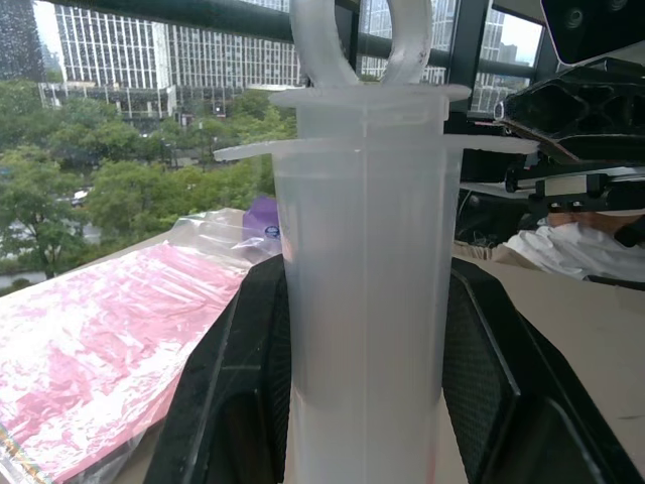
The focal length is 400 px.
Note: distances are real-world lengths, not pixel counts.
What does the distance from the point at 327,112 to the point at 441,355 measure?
0.181 feet

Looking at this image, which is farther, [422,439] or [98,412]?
[98,412]

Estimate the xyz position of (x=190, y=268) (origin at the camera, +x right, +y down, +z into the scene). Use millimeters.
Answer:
(-162, 31, 487)

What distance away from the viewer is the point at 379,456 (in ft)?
0.283

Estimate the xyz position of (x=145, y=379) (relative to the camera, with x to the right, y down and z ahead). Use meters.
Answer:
(-0.138, 0.106, 0.306)

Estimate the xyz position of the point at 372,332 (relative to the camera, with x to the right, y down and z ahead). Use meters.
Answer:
(0.010, 0.017, 0.077)

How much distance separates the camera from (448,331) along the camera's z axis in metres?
0.083

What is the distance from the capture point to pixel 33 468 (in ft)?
0.773

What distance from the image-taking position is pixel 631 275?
0.887 metres

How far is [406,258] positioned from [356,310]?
14mm

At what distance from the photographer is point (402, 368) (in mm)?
80

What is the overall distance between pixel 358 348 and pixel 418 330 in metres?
0.012

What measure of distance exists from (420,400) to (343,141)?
0.056 metres

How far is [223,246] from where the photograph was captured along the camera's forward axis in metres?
0.521

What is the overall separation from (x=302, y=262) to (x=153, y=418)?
0.261m

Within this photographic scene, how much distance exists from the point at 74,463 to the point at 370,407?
0.250m

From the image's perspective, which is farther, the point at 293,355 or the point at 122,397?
the point at 122,397

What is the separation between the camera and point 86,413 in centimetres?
27.1

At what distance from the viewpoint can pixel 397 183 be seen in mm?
69

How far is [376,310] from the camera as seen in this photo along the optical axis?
75 millimetres
